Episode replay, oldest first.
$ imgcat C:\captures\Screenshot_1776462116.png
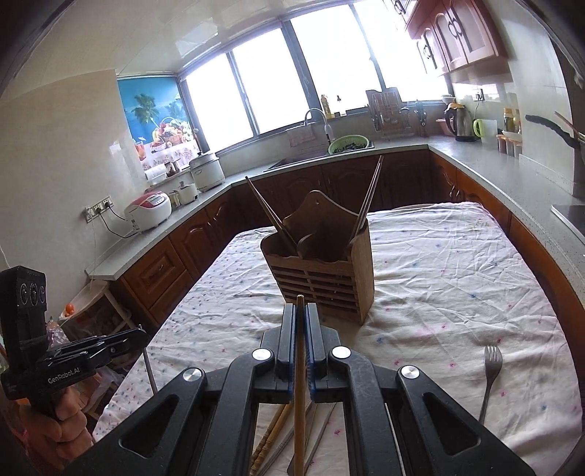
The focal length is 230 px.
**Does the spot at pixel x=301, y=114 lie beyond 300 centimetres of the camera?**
no

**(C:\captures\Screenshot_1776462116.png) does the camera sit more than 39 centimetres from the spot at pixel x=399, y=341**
no

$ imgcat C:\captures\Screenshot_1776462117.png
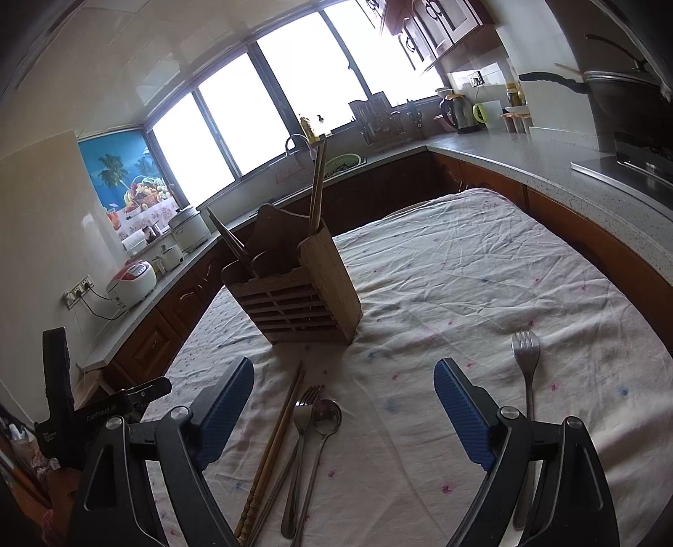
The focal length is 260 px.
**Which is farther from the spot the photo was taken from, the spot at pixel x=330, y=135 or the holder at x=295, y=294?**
the spot at pixel x=330, y=135

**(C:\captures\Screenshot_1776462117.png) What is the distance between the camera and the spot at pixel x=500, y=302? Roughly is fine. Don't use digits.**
twenty-six centimetres

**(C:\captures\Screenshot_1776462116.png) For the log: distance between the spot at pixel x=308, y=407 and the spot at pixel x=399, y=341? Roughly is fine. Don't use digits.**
fifteen centimetres

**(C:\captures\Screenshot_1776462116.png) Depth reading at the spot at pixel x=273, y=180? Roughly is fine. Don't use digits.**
one hundred fifty-two centimetres

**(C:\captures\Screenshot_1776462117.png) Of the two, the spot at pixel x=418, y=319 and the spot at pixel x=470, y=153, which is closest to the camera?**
the spot at pixel x=418, y=319

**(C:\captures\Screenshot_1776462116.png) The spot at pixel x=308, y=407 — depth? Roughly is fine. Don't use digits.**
twenty-three centimetres

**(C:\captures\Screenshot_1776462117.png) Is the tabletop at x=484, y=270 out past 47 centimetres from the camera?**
no

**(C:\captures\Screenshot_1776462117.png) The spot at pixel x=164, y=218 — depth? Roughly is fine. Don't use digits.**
one hundred ninety-one centimetres

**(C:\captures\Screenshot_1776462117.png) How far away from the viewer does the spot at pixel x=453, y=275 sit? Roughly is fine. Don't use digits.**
thirty-three centimetres

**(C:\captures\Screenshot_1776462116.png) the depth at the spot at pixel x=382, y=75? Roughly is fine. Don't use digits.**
one hundred forty-three centimetres

